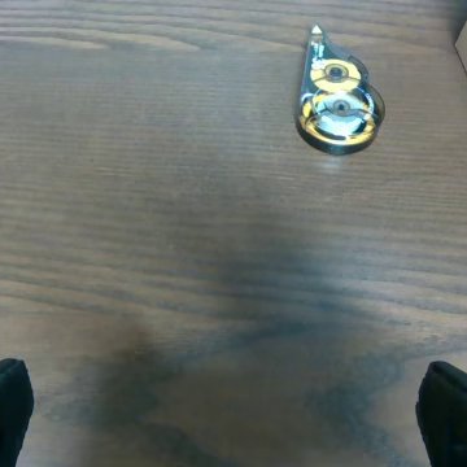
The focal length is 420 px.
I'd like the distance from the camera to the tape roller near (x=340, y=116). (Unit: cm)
Roughly 22.7 cm.
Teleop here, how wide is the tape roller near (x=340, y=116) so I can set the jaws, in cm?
About 4.5 cm across.
